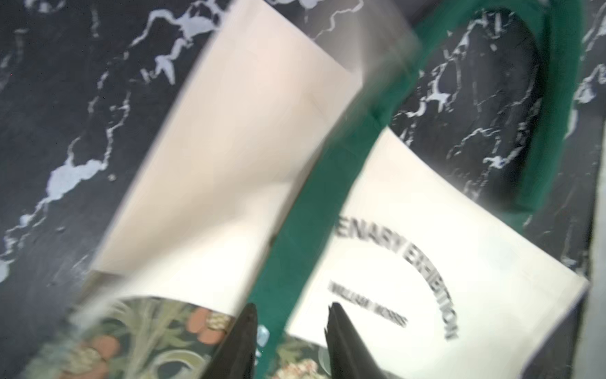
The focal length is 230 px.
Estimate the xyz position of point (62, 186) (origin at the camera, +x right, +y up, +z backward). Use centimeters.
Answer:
(-11.7, 0.1, -10.7)

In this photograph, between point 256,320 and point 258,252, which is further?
point 258,252

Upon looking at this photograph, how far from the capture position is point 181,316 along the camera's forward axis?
133 millimetres

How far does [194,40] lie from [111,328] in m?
0.151

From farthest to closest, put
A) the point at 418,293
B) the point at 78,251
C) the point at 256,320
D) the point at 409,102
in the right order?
the point at 418,293 → the point at 409,102 → the point at 78,251 → the point at 256,320

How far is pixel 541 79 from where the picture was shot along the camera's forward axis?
202 millimetres

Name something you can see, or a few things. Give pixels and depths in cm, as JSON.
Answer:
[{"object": "bag", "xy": [436, 251], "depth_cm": 18.7}]

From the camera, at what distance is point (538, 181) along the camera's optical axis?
7.98 inches

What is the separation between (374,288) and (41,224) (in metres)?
0.197

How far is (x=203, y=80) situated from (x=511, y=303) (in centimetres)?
31.4

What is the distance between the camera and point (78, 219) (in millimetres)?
111

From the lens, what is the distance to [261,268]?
14.4cm

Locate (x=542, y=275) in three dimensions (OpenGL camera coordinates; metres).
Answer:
(0.237, -0.079, -0.240)

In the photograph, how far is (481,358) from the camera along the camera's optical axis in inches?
8.90

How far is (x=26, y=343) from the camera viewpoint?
11.1 centimetres

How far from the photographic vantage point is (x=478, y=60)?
179 millimetres

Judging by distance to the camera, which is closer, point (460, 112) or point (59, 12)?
point (59, 12)

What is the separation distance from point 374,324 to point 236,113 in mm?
170
